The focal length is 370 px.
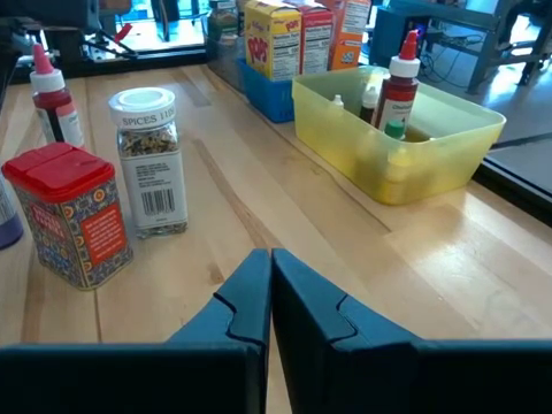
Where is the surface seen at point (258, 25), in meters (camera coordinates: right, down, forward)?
(-0.021, -0.212, 0.438)

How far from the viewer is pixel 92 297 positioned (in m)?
0.242

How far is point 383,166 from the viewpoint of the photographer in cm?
32.7

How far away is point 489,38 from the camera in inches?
105.86

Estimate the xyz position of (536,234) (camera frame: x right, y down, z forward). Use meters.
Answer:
(0.212, 0.022, 0.324)

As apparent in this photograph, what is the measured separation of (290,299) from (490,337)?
21.0 cm

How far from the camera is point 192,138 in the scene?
437 mm

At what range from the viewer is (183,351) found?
3.4 centimetres

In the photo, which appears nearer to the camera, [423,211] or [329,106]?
[423,211]

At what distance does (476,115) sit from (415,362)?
388 millimetres

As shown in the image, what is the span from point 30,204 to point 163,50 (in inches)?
20.87

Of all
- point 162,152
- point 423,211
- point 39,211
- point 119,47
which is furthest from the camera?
point 119,47

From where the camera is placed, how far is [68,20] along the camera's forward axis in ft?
0.711

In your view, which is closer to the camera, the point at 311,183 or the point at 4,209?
the point at 4,209

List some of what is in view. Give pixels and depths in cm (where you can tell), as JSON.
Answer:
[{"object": "yellow tray", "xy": [451, 132]}, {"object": "spice jar", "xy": [148, 162], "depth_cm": 25.3}]

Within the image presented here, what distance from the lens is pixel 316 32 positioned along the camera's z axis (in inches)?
17.51

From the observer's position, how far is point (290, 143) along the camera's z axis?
436 millimetres

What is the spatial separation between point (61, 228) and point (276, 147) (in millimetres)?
260
